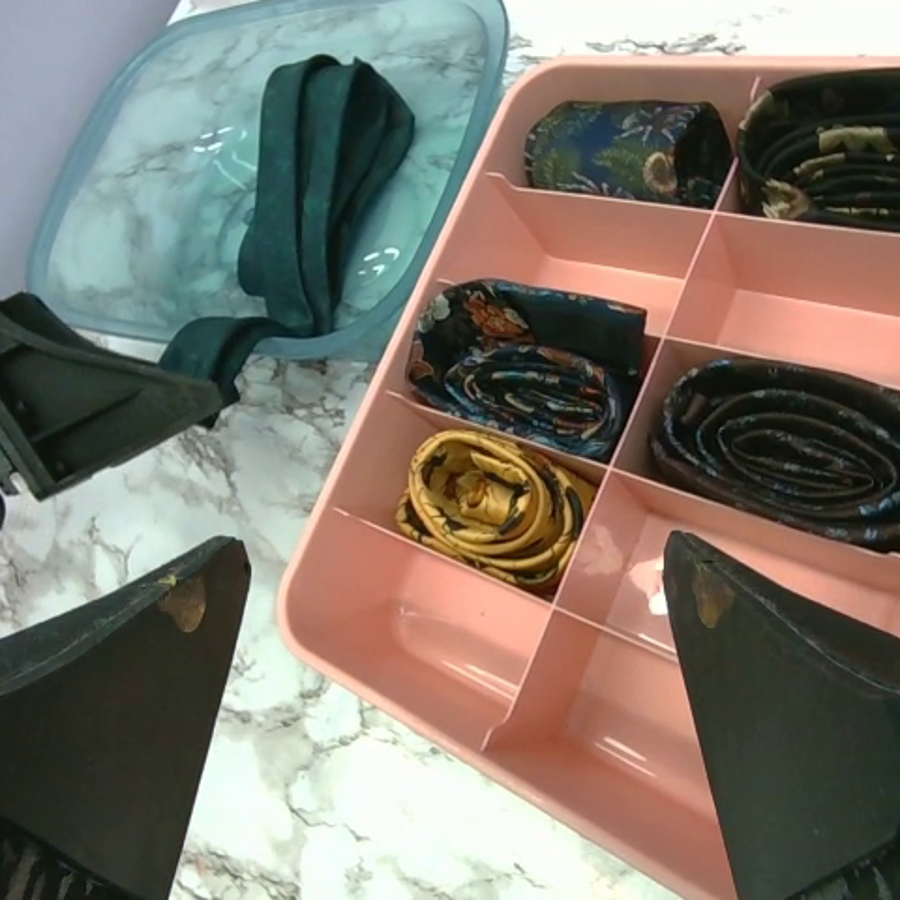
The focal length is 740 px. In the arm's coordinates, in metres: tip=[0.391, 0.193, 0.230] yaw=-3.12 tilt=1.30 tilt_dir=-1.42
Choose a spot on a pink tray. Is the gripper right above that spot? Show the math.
Pink tray: pixel (557, 694)
Going straight down, the gripper lands at: (677, 662)
Error right in the image ≈ -0.046 m
Error up in the image ≈ -0.013 m
Image right, in the arm's axes = (cos(yaw), sin(yaw)) = (cos(-3.12), sin(-3.12)) = (-1.000, -0.022)
Image up, in the arm's axes = (-sin(yaw), cos(yaw)) = (0.022, -1.000)
Move = error right × image right + error up × image up = -0.046 × (-1.000, -0.022) + (-0.013) × (0.022, -1.000) = (0.046, 0.014) m
Goal = tip + move = (0.391, 0.193) + (0.046, 0.014) = (0.437, 0.207) m
Distance to move = √(0.046² + 0.014²) = 0.048 m
Lined up (within 0.02 m)? 0.048 ≥ 0.02, so no
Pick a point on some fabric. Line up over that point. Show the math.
Fabric: pixel (820, 450)
Going straight down, the gripper lands at: (677, 662)
Error right in the image ≈ 0.074 m
Error up in the image ≈ 0.069 m
Image right, in the arm's axes = (cos(yaw), sin(yaw)) = (cos(-3.12), sin(-3.12)) = (-1.000, -0.022)
Image up, in the arm's axes = (-sin(yaw), cos(yaw)) = (0.022, -1.000)
Move = error right × image right + error up × image up = 0.074 × (-1.000, -0.022) + 0.069 × (0.022, -1.000) = (-0.072, -0.071) m
Goal = tip + move = (0.391, 0.193) + (-0.072, -0.071) = (0.319, 0.122) m
Distance to move = √((-0.072)² + (-0.071)²) = 0.101 m
Already lined up (within 0.02 m)? 0.101 ≥ 0.02, so no
